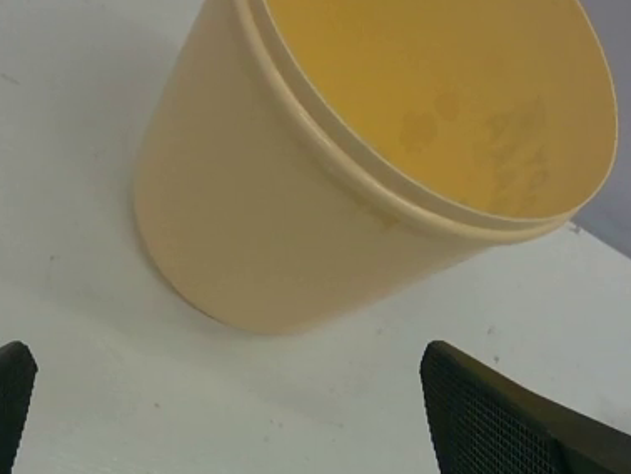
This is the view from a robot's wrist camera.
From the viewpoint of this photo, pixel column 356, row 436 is 500 mm away.
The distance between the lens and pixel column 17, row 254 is 426 mm.
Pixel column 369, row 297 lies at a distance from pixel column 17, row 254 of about 238 mm.
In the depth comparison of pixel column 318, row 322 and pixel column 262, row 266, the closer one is pixel column 262, row 266.
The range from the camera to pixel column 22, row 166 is 453 mm.
